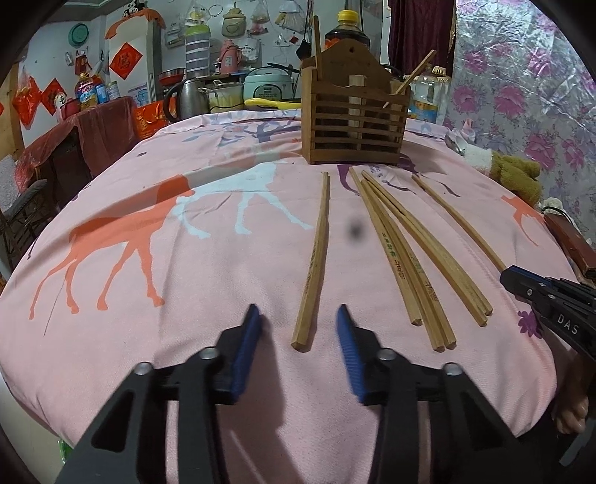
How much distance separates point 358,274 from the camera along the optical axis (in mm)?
153

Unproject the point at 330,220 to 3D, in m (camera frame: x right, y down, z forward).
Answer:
(0.027, -0.029, 0.199)

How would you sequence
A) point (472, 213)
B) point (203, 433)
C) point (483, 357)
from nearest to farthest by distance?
1. point (203, 433)
2. point (483, 357)
3. point (472, 213)

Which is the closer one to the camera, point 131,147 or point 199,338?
point 199,338

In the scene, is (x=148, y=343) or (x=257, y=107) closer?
(x=148, y=343)

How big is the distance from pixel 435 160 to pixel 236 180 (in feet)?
1.16

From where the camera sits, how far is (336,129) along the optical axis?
0.863 ft

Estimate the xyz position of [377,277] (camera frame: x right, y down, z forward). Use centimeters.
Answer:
(5.4, 1.6, 15.1)

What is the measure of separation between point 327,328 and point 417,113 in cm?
91.4

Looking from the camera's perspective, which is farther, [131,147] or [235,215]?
[131,147]

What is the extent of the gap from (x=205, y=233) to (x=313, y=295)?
0.10 meters

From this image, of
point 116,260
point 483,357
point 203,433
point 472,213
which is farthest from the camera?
point 472,213

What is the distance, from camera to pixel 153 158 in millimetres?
339

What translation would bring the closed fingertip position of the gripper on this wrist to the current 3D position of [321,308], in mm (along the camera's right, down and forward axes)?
(13, -3, 2)

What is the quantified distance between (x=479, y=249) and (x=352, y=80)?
271 millimetres

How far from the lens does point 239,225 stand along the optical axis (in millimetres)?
190

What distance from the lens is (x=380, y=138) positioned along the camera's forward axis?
0.28m

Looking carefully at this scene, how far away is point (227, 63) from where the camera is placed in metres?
1.45

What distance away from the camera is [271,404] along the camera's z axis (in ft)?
0.29

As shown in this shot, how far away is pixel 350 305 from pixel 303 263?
0.04 m

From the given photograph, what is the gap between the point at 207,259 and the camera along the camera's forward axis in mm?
158

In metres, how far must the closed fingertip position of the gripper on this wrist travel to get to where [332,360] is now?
0.04

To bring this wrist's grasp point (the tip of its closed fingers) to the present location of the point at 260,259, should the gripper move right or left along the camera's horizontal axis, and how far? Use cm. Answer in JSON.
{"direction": "left", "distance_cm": 2.7}

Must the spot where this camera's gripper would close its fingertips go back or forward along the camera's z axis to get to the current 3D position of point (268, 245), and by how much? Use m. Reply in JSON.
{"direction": "forward", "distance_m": 0.040}

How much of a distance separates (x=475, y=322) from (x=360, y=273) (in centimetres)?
9.3

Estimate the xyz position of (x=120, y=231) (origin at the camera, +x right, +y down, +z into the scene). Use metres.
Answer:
(-0.180, -0.022, 0.179)

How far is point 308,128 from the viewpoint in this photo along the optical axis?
0.888 feet
